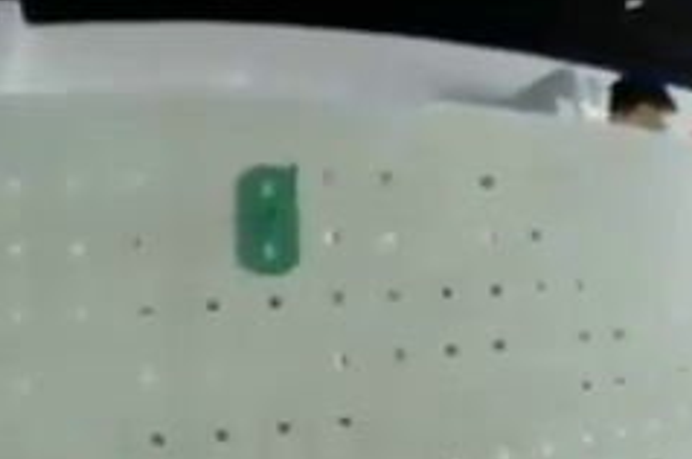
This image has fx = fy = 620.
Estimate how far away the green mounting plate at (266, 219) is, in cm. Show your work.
Actual size ≈ 4.6 cm
Opposite edges: (267, 164), (267, 274)
Apparent size = 274 − 164 = 110 px
Depth = focal length × actual size / apparent size = 620 × 4.6 / 110 = 25.9 cm
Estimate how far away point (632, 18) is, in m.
2.907
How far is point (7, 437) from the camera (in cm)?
20.6
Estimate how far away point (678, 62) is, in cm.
332.9
